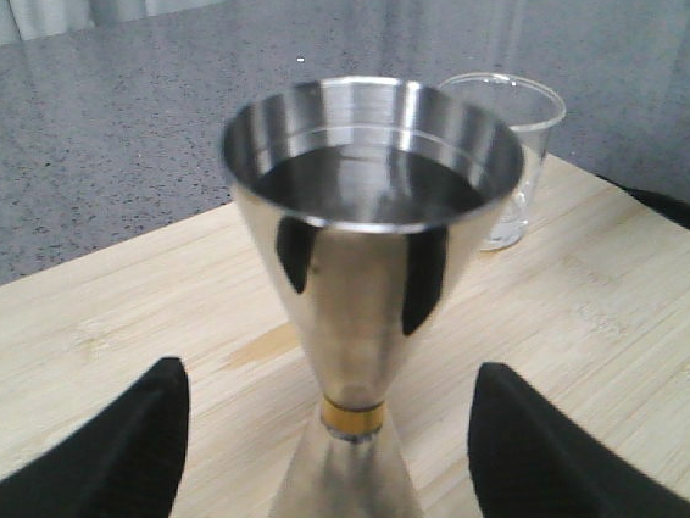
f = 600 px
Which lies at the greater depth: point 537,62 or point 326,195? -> Point 537,62.
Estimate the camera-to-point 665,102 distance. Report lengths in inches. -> About 16.7 in.
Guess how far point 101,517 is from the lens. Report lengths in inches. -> About 2.9 in.
